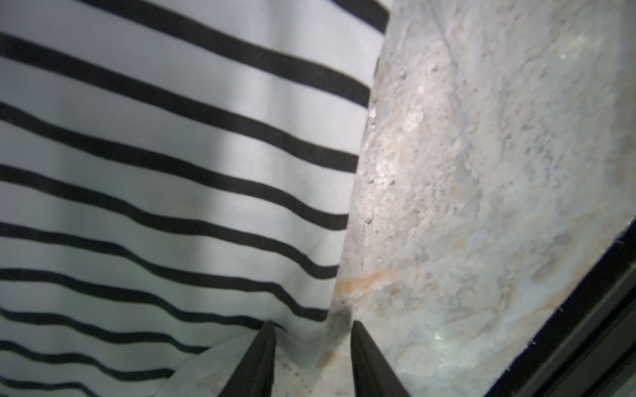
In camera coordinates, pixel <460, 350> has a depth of 0.11 m.
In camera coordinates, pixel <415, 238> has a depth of 0.09 m.
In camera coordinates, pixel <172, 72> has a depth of 0.06 m.
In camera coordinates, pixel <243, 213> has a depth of 0.08 m.
